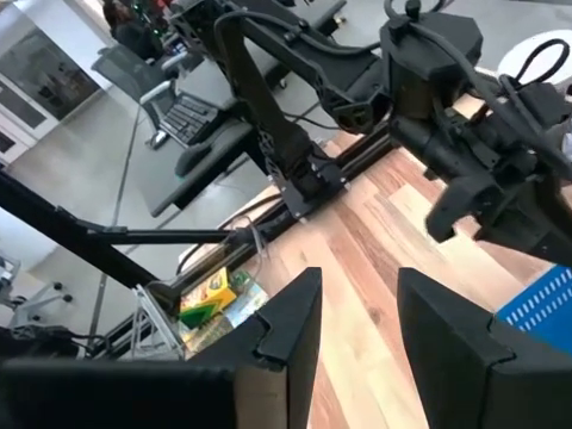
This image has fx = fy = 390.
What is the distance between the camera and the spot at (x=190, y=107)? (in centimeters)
136.2 centimeters
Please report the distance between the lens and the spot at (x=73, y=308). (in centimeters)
306.1 centimeters
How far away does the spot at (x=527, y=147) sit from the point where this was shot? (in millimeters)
262 millimeters
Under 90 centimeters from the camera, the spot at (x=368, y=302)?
yes
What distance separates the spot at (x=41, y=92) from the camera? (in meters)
4.846 meters
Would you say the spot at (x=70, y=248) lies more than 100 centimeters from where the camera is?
no
